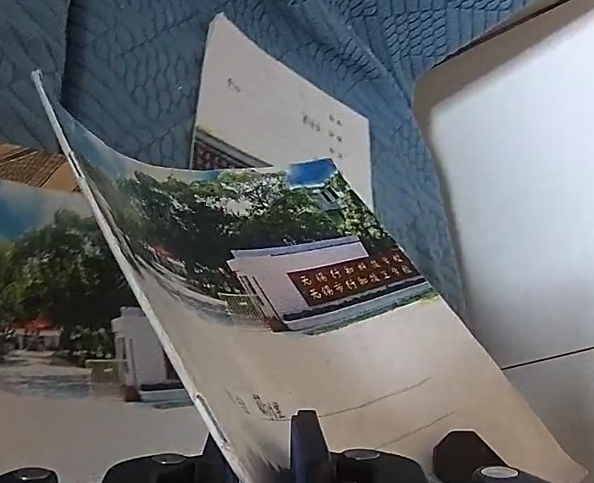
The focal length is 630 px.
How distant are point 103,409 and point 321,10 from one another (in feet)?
1.134

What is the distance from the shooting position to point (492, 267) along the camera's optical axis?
62.3 centimetres

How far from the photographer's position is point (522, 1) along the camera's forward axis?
51.4 cm

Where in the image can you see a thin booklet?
(273, 268)

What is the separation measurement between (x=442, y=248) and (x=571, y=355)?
16.3cm

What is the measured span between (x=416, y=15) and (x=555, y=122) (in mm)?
187

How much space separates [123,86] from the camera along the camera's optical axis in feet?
1.160

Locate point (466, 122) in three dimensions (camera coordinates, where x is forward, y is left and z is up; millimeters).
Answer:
(666, -184, 130)

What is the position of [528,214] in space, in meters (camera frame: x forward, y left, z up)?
(0.606, -0.231, 0.028)

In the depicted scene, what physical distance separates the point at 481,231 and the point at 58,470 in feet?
1.698

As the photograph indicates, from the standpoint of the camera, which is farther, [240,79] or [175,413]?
[240,79]

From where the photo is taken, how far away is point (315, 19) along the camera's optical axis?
46.3 cm

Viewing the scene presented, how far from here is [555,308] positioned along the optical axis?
573 mm

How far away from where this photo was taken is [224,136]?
39.9cm

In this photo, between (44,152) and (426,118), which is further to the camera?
(426,118)

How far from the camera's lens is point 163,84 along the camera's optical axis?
0.380 metres

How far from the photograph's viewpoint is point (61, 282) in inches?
9.45

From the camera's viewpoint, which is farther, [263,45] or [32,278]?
[263,45]
